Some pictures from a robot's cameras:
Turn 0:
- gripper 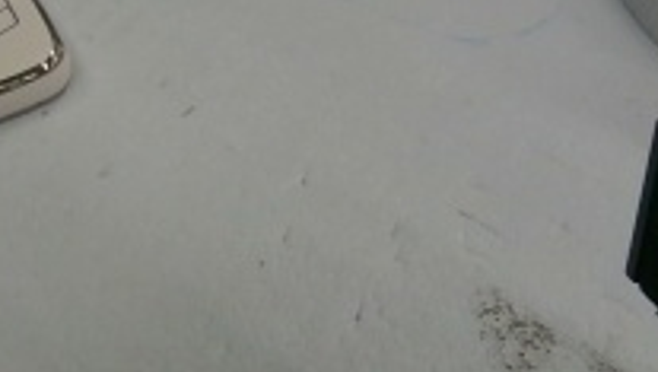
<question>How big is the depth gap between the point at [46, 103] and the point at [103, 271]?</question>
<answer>1.2 in</answer>
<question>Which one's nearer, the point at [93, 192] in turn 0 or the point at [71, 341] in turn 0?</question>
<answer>the point at [71, 341] in turn 0</answer>
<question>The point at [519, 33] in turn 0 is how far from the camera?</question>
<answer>9.5 in</answer>
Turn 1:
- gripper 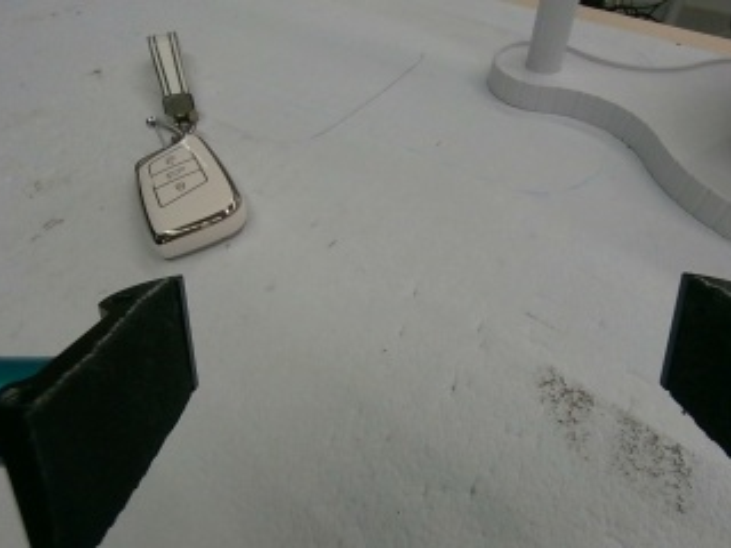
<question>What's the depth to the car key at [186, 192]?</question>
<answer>8.3 in</answer>
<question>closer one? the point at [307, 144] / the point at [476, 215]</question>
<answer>the point at [476, 215]</answer>
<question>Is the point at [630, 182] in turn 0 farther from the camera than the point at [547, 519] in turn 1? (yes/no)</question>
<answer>yes</answer>
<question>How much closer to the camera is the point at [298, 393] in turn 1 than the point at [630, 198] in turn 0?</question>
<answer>1.5 in</answer>
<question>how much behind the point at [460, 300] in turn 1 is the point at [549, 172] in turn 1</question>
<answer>2.0 in</answer>
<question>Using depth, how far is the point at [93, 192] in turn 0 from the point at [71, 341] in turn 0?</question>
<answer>1.7 in</answer>
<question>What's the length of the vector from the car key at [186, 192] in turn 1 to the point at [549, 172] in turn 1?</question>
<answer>6.6 in</answer>
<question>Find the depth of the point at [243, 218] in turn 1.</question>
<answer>8.3 in</answer>
